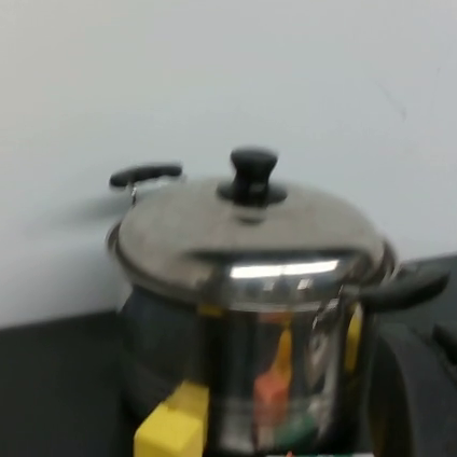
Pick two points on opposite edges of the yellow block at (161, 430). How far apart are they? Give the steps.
Actual size ~ 4.6 cm
Edges: (138, 430), (202, 430)
Size in the image = 202 - 138 = 64 px
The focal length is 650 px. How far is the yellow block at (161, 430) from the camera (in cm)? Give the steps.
Depth = focal length * actual size / size in the image = 650 * 4.6 / 64 = 46.7 cm
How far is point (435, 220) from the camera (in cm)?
84.0
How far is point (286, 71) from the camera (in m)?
0.685
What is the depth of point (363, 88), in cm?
72.7
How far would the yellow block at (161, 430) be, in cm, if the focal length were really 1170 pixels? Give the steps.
Depth = focal length * actual size / size in the image = 1170 * 4.6 / 64 = 84.1 cm
